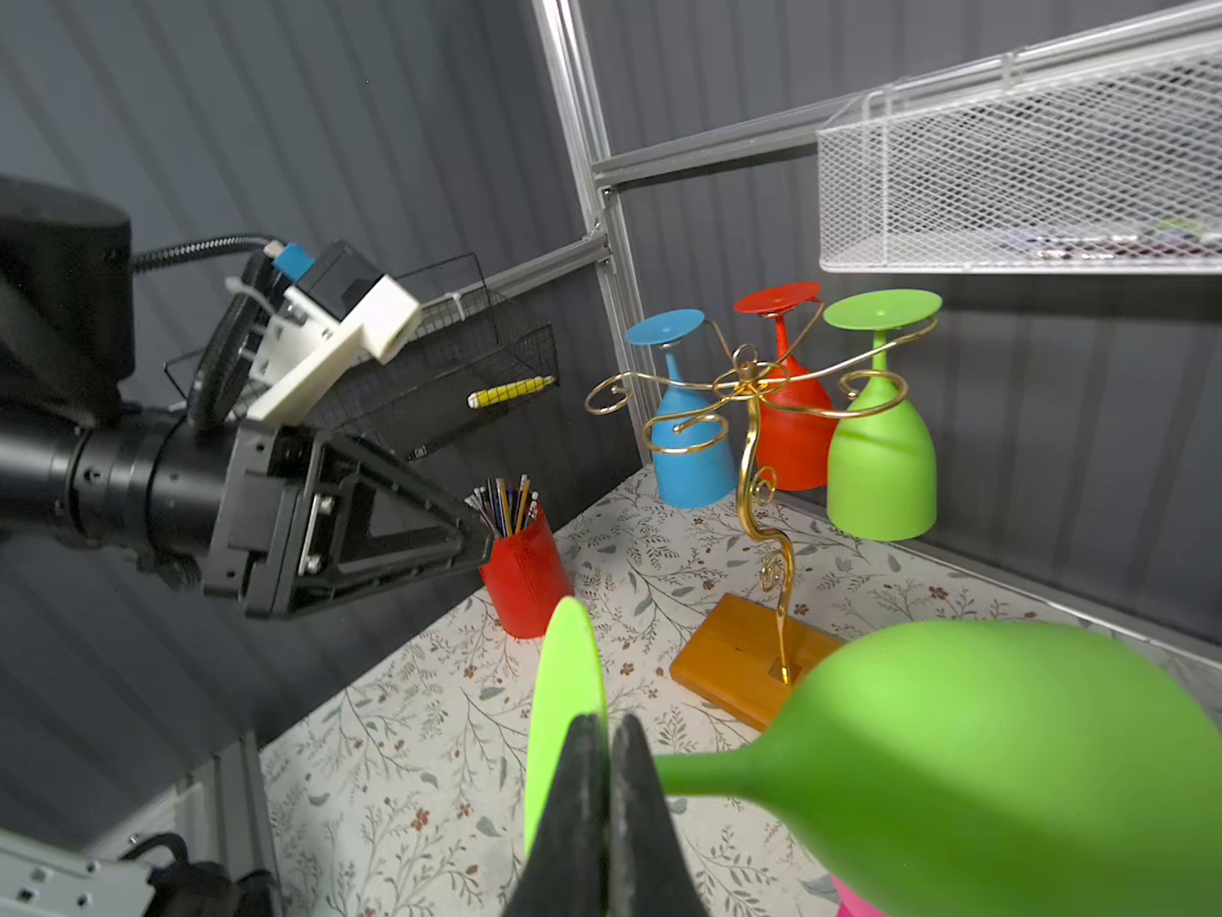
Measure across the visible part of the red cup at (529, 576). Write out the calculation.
True size ≈ 9.5 cm
Edges: (490, 593), (561, 564)
Size in pixels = √((561 - 490)² + (593 - 564)²) = 77 px
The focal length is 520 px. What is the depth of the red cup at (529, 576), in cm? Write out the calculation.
Depth = focal length · true size / size in pixels = 520 · 9.5 / 77 = 64.2 cm
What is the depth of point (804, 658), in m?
0.53
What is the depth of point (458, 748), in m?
0.57
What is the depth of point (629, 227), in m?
0.81
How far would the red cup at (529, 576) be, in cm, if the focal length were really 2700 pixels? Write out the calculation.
Depth = focal length · true size / size in pixels = 2700 · 9.5 / 77 = 333.1 cm
